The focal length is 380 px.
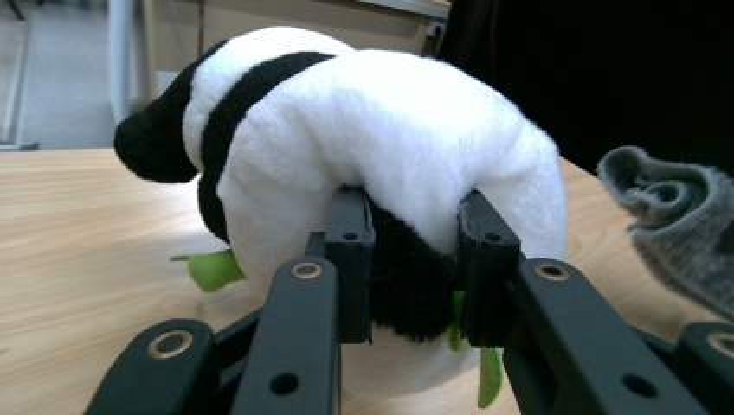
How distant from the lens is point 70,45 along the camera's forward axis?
2.046 m

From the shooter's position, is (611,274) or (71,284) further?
(611,274)

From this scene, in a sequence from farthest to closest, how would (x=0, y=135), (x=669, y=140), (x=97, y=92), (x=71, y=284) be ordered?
(x=97, y=92), (x=0, y=135), (x=669, y=140), (x=71, y=284)

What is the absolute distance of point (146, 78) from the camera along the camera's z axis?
4.524ft

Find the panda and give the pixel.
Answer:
[381, 147]

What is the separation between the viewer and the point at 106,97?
5.540ft

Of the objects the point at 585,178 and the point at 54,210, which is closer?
the point at 54,210

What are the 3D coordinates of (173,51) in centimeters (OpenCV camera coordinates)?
(-69.8, -56.7, 134.7)

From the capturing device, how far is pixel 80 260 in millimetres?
232

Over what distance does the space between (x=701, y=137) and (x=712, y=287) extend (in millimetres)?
903

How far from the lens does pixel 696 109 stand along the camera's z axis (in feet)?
2.864

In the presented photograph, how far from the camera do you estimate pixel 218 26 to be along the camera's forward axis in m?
1.357

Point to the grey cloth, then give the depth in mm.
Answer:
[676,215], 217 mm

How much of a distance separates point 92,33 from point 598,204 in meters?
2.851

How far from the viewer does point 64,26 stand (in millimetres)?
2241

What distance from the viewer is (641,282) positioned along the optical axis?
0.371 m

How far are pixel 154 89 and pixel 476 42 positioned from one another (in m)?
1.178

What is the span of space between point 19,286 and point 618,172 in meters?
0.381

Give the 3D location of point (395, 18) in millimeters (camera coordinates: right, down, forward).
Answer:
(114, -768, 1513)
